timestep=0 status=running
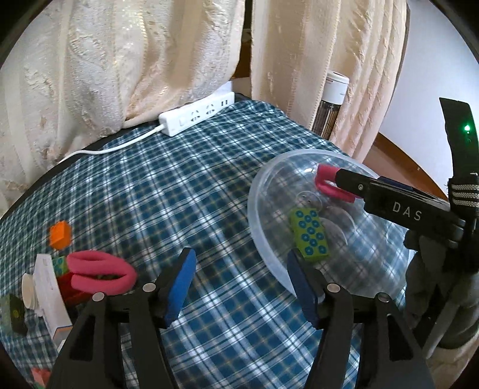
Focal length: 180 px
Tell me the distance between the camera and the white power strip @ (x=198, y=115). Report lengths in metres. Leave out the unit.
0.339
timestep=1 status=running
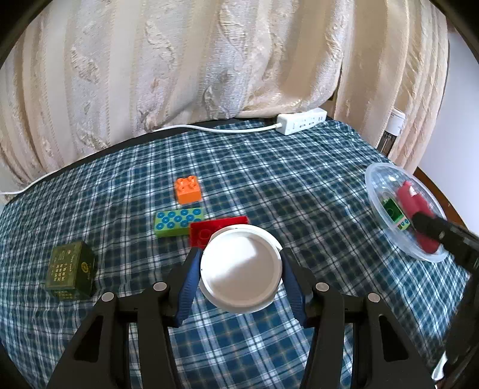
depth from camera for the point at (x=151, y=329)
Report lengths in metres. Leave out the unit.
0.048
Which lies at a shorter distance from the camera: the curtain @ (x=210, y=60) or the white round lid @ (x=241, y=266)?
white round lid
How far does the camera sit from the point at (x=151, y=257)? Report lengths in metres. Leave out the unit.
0.186
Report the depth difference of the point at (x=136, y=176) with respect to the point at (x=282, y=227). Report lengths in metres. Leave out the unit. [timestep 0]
0.045
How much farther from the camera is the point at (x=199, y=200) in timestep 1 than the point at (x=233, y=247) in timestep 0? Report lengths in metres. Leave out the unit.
0.060
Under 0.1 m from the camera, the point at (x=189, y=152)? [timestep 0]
no
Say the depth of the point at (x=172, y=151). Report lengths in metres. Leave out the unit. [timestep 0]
0.289
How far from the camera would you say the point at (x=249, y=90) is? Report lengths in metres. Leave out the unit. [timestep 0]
0.450
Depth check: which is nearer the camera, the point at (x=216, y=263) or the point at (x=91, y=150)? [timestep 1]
point at (x=216, y=263)
